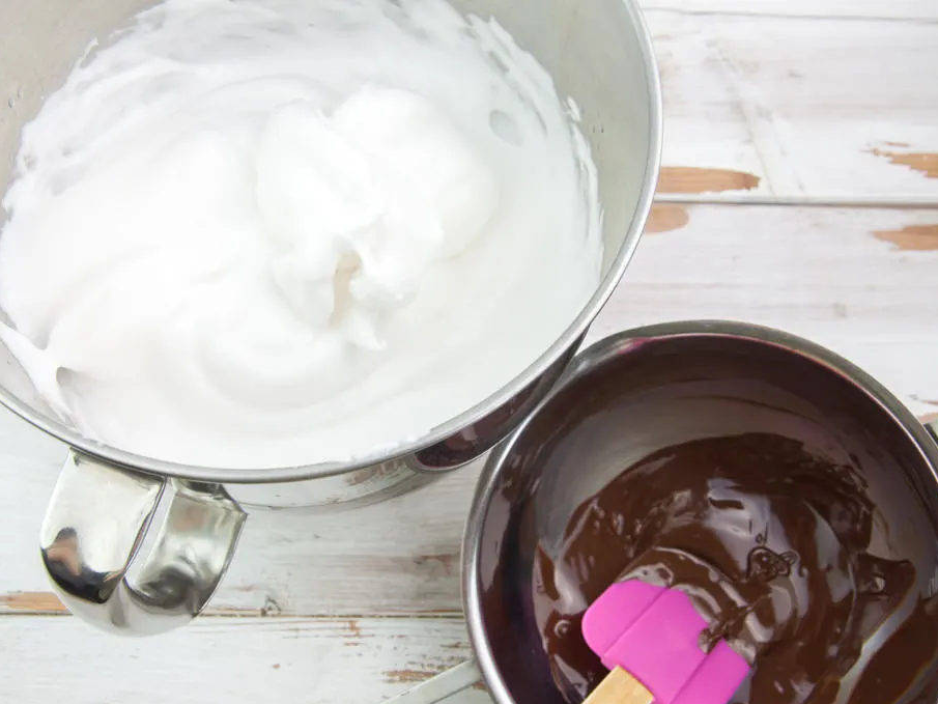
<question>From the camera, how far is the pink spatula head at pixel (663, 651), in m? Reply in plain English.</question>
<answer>Depth: 0.376 m.</answer>
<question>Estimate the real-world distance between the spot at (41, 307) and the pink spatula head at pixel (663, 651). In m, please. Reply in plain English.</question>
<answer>I get 0.206 m.</answer>
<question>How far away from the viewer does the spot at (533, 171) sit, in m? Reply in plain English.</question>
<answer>Maybe 0.377 m.</answer>
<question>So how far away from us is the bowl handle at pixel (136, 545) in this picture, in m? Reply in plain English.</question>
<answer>I'd estimate 0.314 m.</answer>
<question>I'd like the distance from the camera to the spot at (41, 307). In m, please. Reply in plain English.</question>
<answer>It's roughly 0.351 m from the lens.</answer>
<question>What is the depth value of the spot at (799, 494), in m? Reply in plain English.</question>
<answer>It's roughly 0.411 m from the lens.</answer>
